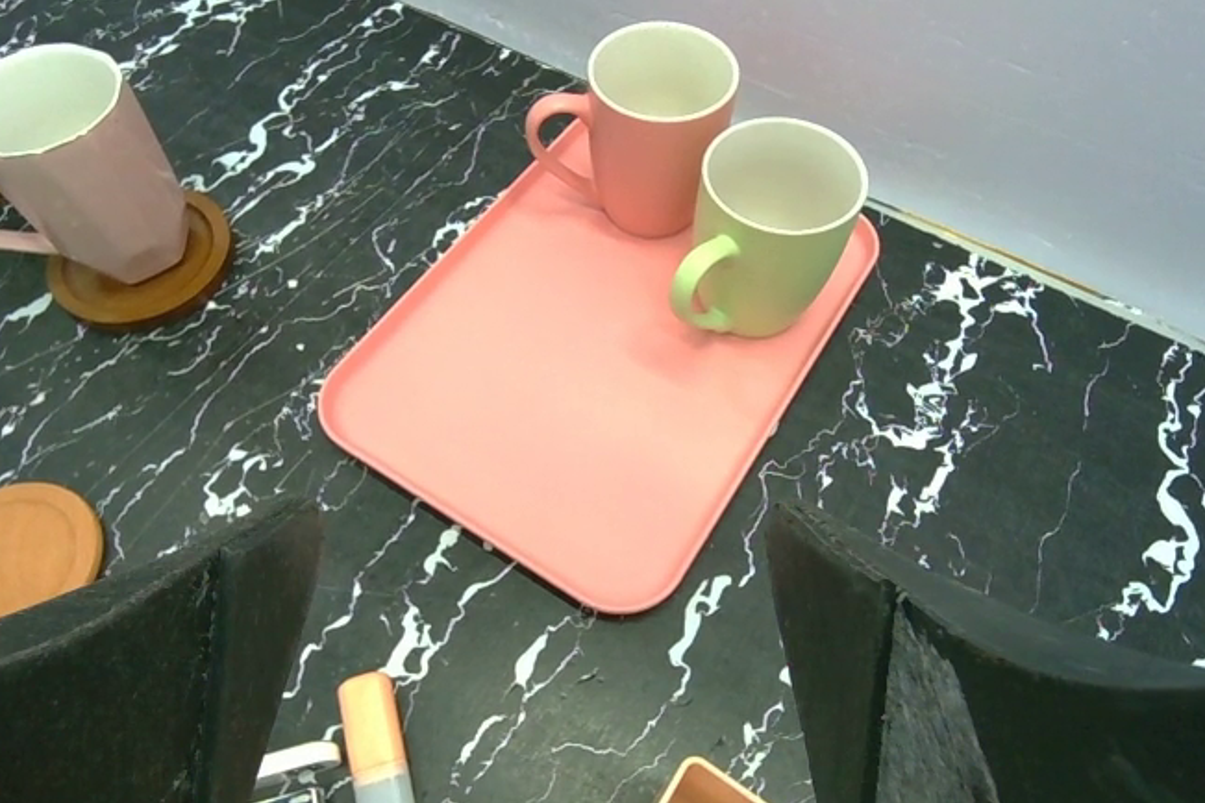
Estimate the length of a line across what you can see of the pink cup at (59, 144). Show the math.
Physical size ≈ 11.5 cm
Opposite edges: (34, 251), (83, 46)
Size in pixels = √((83 - 34)² + (251 - 46)²) = 211 px
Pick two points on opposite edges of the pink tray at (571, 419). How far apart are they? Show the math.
Physical size ≈ 21.9 cm
Opposite edges: (455, 245), (765, 437)
Size in pixels = √((765 - 455)² + (437 - 245)²) = 365 px
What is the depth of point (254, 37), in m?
0.609
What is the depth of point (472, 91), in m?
0.579
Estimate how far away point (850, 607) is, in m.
0.105
